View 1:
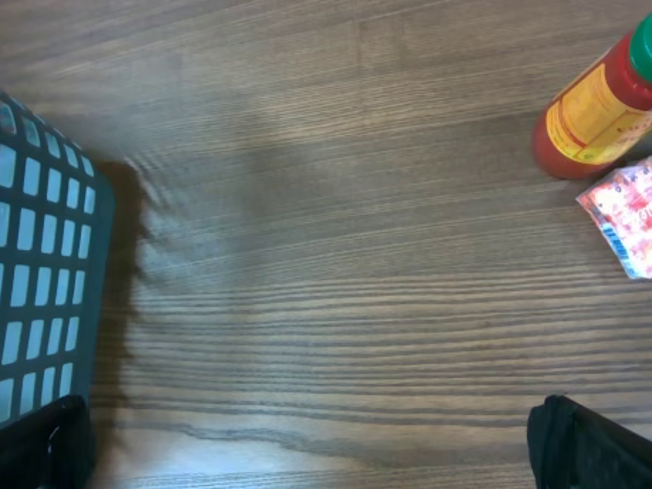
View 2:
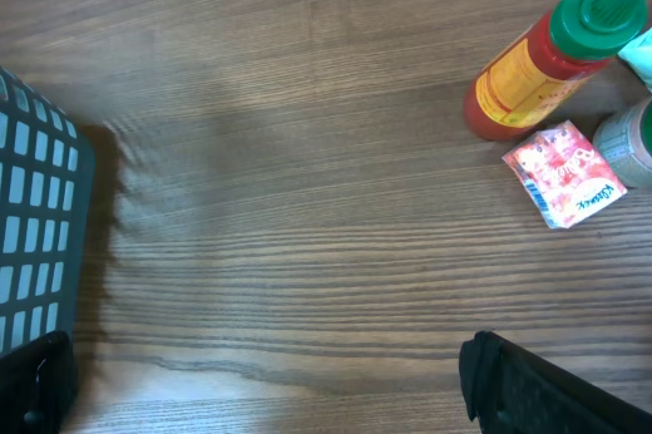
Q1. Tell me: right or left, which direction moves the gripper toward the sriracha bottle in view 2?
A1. Right.

